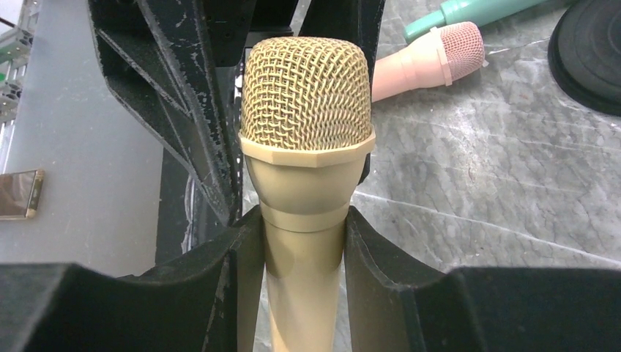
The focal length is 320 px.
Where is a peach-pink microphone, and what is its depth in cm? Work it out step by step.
Pixel: (443, 56)
Opposite edges: (420, 38), (430, 86)
Size in pixels = sqrt((430 - 420)^2 + (86 - 38)^2) = 49 px
Actual size: about 4.1 cm
Distance = focal length * actual size / size in pixels = 320 * 4.1 / 49 = 26.8 cm
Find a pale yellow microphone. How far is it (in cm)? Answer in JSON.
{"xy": [307, 135], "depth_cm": 9.4}
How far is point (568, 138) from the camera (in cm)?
24.3
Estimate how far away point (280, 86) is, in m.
0.092
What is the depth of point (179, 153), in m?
0.120
